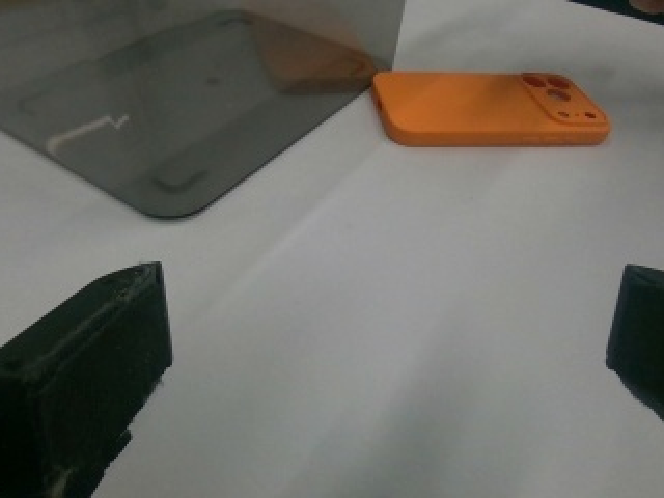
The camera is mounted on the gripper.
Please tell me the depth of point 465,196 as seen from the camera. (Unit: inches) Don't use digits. ten inches
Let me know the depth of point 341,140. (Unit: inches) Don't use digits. eleven inches
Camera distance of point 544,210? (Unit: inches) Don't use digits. nine inches
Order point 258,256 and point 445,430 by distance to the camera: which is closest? point 445,430
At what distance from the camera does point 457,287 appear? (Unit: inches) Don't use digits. eight inches
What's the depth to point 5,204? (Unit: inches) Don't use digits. eight inches
